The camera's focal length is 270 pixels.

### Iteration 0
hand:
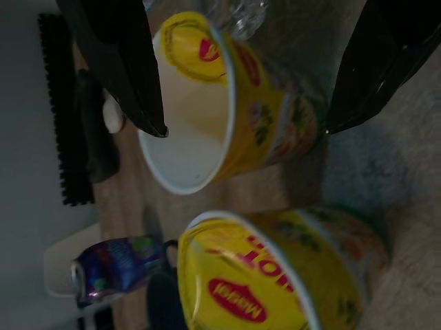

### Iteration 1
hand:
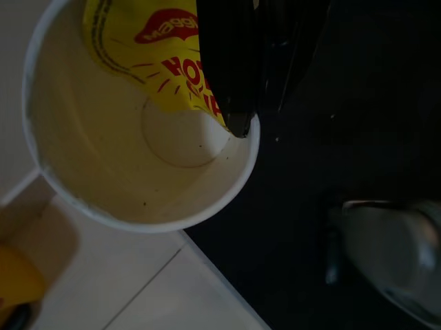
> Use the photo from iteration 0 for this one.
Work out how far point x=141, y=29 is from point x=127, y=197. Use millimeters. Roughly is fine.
About 475 millimetres.
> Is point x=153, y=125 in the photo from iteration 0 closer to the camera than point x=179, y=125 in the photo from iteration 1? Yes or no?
Yes.
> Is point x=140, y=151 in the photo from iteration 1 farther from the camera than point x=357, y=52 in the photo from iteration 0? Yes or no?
Yes.
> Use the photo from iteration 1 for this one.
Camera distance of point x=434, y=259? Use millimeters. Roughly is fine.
About 209 millimetres.
